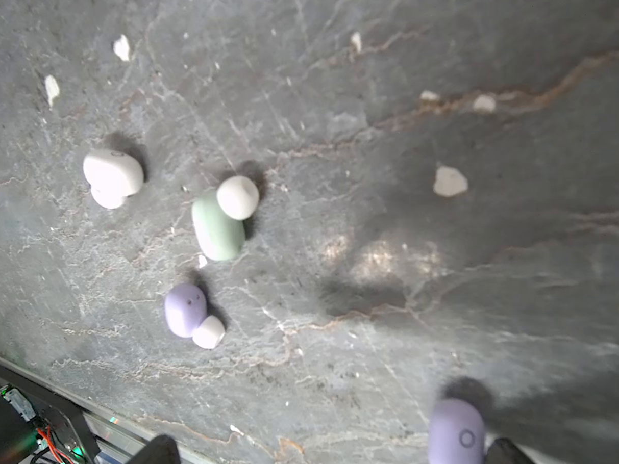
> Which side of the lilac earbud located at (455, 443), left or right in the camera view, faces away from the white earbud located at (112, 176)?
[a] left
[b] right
b
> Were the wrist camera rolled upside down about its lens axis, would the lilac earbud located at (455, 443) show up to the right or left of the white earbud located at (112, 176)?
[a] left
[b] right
a
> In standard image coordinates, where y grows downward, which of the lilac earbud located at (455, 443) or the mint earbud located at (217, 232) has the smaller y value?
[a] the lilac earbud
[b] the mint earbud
b
